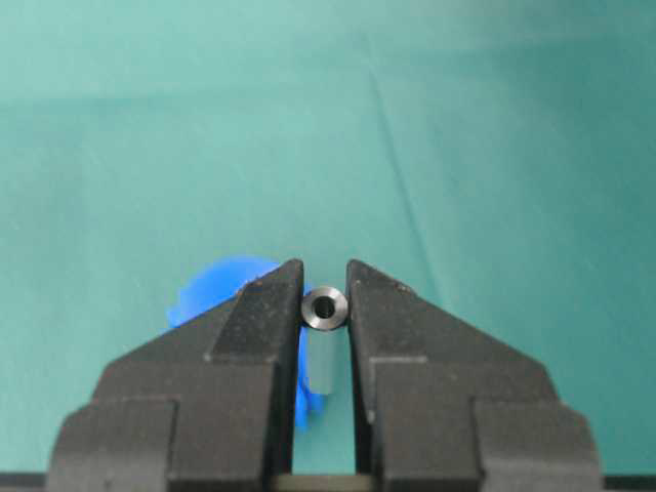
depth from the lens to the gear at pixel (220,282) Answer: Approx. 9.8 inches.
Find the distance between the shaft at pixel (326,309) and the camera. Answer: Approx. 5.5 inches.
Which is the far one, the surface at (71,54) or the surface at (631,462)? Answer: The surface at (71,54).
